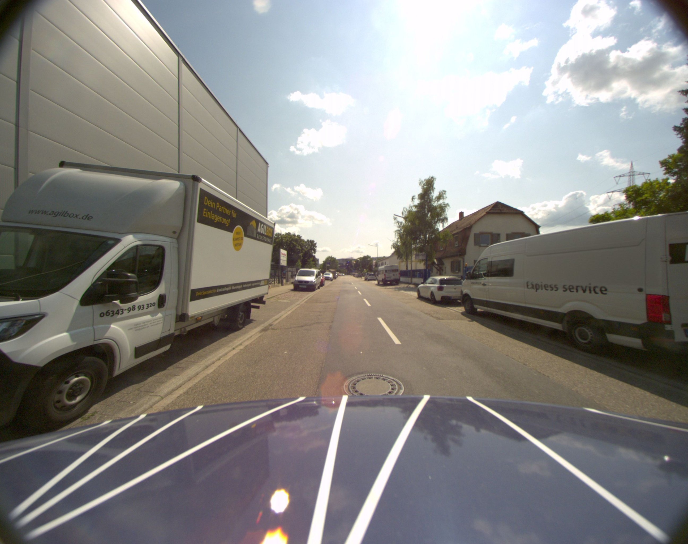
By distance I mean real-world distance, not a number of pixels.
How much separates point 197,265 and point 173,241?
528mm

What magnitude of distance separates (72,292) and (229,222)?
2.94 m

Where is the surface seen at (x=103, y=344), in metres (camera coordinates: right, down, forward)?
(-2.79, 0.80, 2.78)

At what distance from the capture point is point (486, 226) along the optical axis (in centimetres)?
2648

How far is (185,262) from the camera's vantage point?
390 cm

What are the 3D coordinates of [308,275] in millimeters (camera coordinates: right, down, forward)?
(-3370, 113, 22283)

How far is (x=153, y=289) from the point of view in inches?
135

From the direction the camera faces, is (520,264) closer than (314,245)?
Yes

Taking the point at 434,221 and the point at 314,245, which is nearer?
the point at 434,221

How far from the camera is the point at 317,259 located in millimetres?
76603

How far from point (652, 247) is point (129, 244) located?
758 centimetres

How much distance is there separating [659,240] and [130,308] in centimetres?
753

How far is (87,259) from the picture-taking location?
3796 millimetres

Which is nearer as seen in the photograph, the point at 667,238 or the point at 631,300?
the point at 667,238

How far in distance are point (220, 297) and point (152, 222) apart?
2098 mm

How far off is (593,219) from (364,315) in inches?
550

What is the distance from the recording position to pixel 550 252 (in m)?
5.56

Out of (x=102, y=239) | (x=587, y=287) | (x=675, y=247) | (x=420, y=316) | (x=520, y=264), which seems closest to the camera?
(x=102, y=239)

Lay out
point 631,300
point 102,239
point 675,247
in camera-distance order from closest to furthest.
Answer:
point 102,239, point 675,247, point 631,300

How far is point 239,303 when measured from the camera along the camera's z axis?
6.03 metres

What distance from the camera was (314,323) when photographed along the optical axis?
318 inches

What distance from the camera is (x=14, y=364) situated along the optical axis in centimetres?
207

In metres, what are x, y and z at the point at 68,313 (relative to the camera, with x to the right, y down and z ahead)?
(-2.80, 0.39, 2.44)
